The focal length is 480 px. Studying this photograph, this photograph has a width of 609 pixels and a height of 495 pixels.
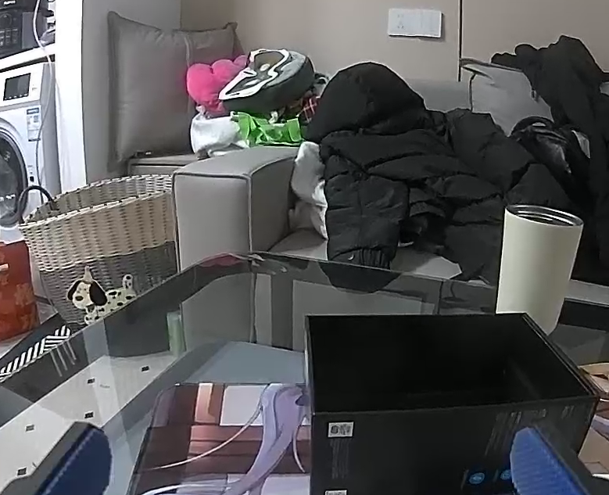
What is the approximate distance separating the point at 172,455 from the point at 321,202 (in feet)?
2.674

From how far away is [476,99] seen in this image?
115.0 cm

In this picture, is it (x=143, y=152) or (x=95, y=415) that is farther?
(x=143, y=152)

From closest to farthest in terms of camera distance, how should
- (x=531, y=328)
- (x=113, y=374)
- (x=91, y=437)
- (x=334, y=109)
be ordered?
(x=91, y=437), (x=531, y=328), (x=113, y=374), (x=334, y=109)

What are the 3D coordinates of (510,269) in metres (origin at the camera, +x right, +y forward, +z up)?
(0.207, 0.453, -0.020)

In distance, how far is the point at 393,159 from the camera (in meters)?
1.088

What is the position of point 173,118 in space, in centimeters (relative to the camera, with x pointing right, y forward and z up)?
(-41.9, 146.4, 41.7)

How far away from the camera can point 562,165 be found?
0.848 m

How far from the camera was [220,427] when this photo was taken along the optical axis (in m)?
0.327

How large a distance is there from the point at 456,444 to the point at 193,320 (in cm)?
34.7

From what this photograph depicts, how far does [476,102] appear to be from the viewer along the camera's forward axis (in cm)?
115.0

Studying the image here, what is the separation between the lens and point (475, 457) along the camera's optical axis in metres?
0.241

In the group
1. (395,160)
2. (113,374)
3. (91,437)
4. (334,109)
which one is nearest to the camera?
(91,437)

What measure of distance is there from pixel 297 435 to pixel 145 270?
3.111ft

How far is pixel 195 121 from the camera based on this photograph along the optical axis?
4.718 feet

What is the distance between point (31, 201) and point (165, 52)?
649 mm

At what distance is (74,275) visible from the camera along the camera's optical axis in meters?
1.124

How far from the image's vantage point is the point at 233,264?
2.251 feet

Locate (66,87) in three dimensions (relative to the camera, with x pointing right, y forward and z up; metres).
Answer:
(-0.731, 1.301, 0.507)

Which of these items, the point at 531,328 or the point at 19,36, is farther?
the point at 19,36

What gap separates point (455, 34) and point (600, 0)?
506 millimetres

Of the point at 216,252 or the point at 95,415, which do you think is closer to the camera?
the point at 95,415

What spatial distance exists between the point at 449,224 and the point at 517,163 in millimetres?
195
